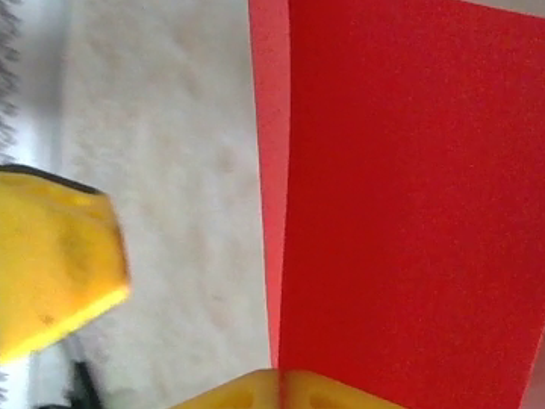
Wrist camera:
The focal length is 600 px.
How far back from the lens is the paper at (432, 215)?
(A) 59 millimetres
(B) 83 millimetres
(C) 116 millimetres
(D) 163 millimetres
C
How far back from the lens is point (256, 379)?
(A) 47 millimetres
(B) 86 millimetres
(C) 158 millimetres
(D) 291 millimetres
B
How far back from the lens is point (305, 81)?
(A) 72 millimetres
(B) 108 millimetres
B
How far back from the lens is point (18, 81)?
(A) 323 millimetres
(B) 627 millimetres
B
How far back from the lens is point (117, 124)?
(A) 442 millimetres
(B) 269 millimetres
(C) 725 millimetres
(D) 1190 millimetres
A
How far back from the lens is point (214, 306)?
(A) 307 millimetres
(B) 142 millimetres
A
